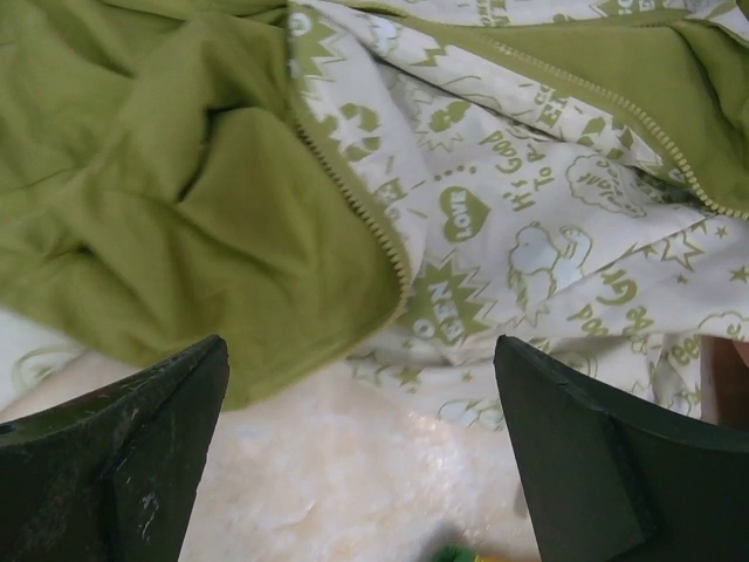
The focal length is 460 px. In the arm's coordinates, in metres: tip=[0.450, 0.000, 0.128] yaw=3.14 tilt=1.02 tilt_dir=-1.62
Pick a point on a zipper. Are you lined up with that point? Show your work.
Zipper: pixel (350, 193)
Where the gripper would land if lowered straight down: (352, 348)
Error right in the image ~ -0.003 m
Error up in the image ~ 0.070 m
Image right, in the arm's axes = (cos(yaw), sin(yaw)) = (cos(3.14), sin(3.14)) = (-1.000, 0.002)
Image up, in the arm's axes = (-sin(yaw), cos(yaw)) = (-0.002, -1.000)
Move = error right * image right + error up * image up = -0.003 * (-1.000, 0.002) + 0.070 * (-0.002, -1.000) = (0.003, -0.070) m
Target = tip + move = (0.450, 0.000) + (0.003, -0.070) = (0.453, -0.070) m
Distance to move = sqrt(0.003**2 + (-0.070)**2) = 0.070 m
Lined up (within 0.02 m)? 0.070 >= 0.02, so no
